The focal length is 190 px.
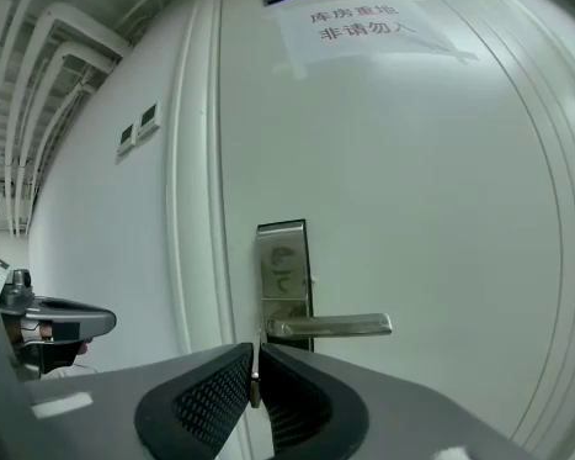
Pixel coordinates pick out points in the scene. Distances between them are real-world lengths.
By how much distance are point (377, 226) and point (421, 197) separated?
6.9 centimetres

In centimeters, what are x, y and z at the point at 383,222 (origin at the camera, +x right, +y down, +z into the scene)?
(11.9, -1.1, 22.5)

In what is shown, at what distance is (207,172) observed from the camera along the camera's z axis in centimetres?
30.3

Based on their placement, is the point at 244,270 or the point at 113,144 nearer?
the point at 244,270

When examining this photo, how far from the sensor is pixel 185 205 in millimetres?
291

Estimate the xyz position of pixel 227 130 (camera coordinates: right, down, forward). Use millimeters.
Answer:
(-99, -177, 300)

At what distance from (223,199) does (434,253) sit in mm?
306

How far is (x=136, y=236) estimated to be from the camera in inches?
13.91

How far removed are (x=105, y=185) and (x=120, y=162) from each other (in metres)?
0.107

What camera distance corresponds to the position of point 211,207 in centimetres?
29.4

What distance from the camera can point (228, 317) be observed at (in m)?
0.267

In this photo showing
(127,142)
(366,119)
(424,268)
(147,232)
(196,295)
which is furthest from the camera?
(127,142)

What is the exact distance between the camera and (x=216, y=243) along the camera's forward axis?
0.285 meters

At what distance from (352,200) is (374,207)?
2.9 centimetres

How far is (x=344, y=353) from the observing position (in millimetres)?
216

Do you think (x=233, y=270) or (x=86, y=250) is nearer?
(x=233, y=270)

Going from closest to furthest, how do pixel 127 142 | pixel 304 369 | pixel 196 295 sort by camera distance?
pixel 304 369, pixel 196 295, pixel 127 142

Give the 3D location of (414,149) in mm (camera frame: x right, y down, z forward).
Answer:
(168, -108, 222)

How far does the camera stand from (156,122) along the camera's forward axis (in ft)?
1.185

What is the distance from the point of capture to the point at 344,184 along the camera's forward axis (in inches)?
9.53

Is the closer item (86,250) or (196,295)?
(196,295)

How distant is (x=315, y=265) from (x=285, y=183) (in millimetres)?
121

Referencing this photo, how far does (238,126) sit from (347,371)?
13.64 inches
